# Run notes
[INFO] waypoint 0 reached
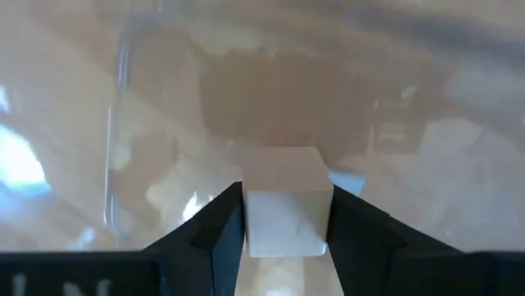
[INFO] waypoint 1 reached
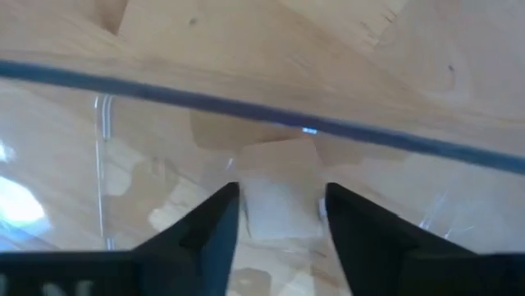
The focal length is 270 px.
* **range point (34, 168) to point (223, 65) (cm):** 13.6
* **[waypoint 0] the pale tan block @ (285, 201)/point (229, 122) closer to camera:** pale tan block @ (285, 201)
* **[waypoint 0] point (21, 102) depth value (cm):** 15.2
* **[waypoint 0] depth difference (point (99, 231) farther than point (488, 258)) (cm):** 13.5
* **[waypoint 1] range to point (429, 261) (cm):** 5.1
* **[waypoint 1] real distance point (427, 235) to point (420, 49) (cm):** 7.7
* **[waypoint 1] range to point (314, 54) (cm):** 11.2
